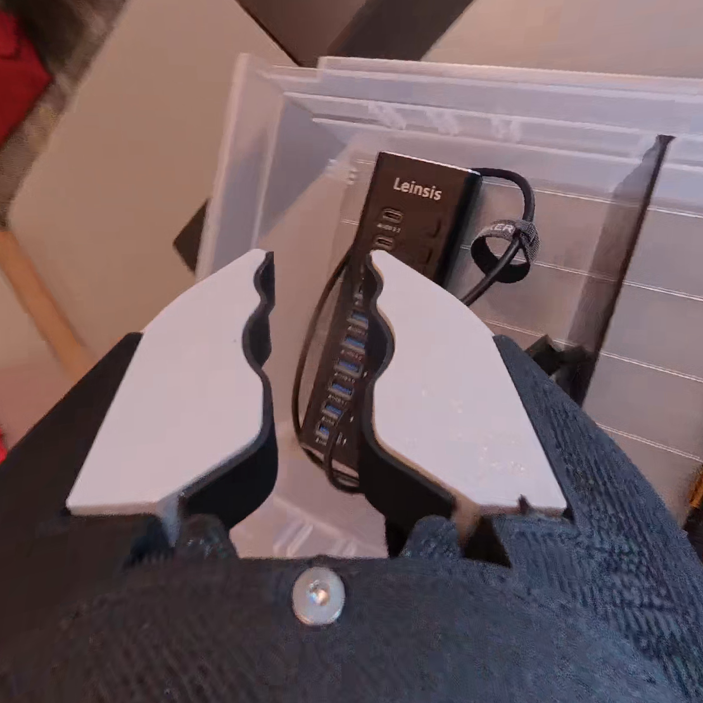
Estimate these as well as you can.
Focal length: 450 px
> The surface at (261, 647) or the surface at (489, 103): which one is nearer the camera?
The surface at (261, 647)
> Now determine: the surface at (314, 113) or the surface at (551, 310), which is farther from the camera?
The surface at (551, 310)
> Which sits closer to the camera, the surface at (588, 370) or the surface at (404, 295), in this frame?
The surface at (404, 295)
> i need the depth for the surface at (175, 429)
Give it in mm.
74 millimetres
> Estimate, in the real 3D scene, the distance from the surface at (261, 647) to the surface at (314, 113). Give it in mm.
198 millimetres
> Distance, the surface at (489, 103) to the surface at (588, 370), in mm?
96 millimetres
